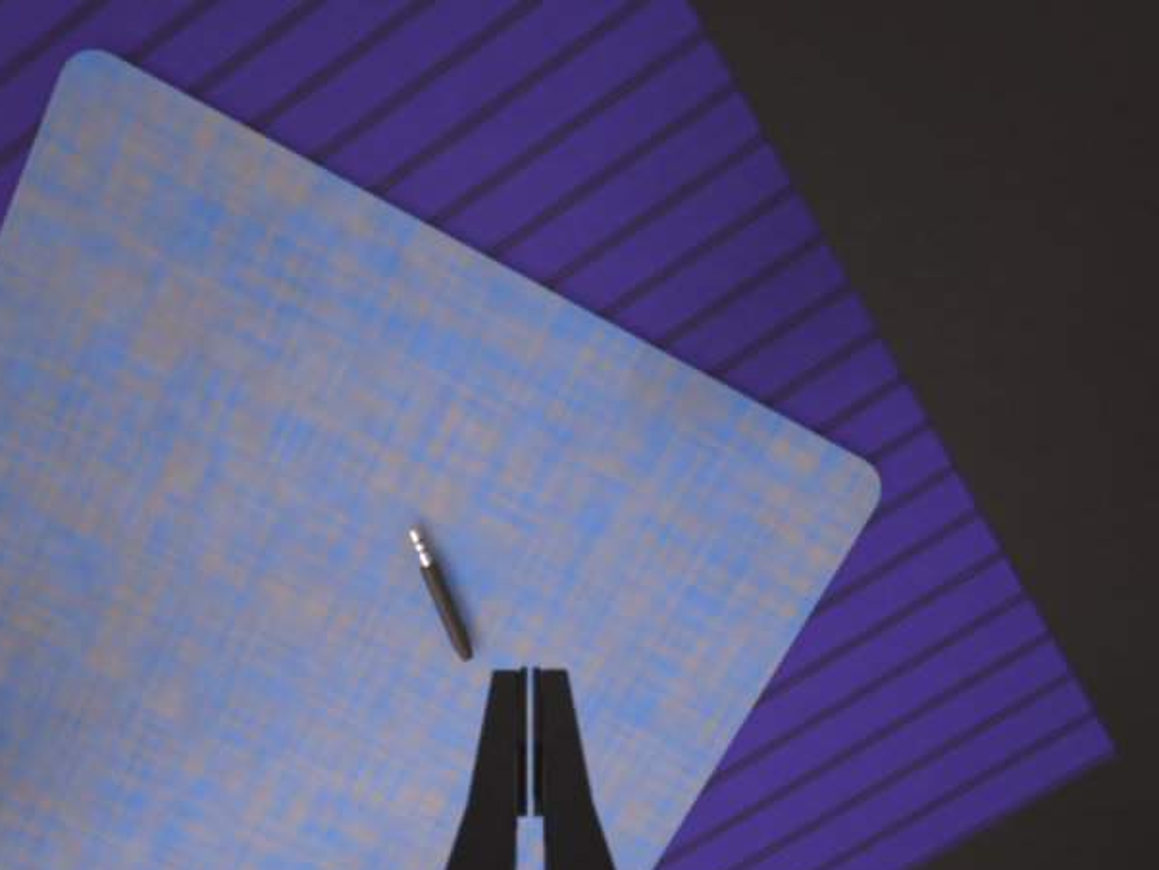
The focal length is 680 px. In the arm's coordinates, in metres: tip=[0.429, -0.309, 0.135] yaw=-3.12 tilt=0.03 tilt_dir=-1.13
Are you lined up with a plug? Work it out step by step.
Plug: pixel (443, 599)
Where the gripper would land: (532, 554)
Gap right in the picture ≈ -0.031 m
Gap up in the picture ≈ -0.014 m
Picture right, in the arm's axes = (cos(yaw), sin(yaw)) = (cos(-3.12), sin(-3.12)) = (-1.000, -0.022)
Picture up, in the arm's axes = (-sin(yaw), cos(yaw)) = (0.022, -1.000)
Move = gap right × picture right + gap up × picture up = -0.031 × (-1.000, -0.022) + (-0.014) × (0.022, -1.000) = (0.031, 0.015) m
New position = tip + move = (0.429, -0.309) + (0.031, 0.015) = (0.460, -0.294) m
Length of the move = √(0.031² + 0.015²) = 0.034 m
Lined up (within 0.02 m)? 0.034 ≥ 0.02, so no
